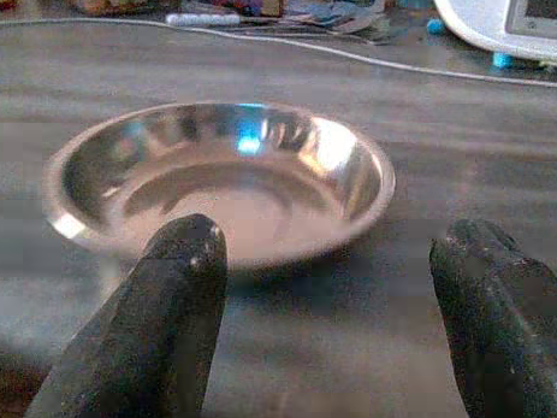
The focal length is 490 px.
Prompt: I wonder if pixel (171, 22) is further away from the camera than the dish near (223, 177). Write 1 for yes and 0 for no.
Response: 1

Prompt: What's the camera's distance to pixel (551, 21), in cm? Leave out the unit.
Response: 41.3

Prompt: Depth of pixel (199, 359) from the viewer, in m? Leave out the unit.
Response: 0.079

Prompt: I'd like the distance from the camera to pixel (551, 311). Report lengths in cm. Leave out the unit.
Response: 6.5

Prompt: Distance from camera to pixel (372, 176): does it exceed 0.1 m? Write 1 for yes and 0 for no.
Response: 1

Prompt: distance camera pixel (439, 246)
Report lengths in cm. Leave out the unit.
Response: 9.8

